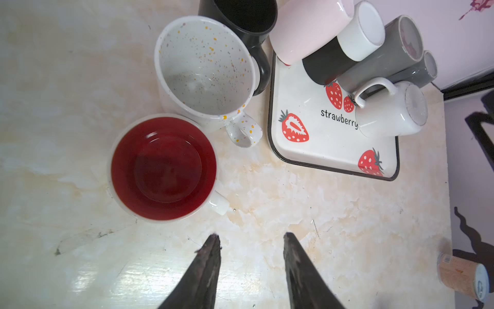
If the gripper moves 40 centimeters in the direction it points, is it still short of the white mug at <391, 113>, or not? No.
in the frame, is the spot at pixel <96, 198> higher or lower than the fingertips In the frame, the spot at pixel <96, 198> appears higher than the fingertips.
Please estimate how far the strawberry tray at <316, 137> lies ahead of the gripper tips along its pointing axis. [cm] Still 23.2 centimeters.
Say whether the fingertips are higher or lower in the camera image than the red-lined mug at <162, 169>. The fingertips are lower in the camera image.
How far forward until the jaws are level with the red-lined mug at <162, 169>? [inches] 4.5 inches or so.
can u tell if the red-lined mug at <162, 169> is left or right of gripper The red-lined mug at <162, 169>? left.
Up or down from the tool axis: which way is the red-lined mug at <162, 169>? Shift down.
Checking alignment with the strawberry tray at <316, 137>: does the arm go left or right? I'd say right.
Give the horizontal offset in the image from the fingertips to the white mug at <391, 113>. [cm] 26.0 centimeters right, roughly.
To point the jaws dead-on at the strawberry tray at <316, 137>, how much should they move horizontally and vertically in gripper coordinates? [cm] Go 12.7 centimeters right and 4.1 centimeters down.
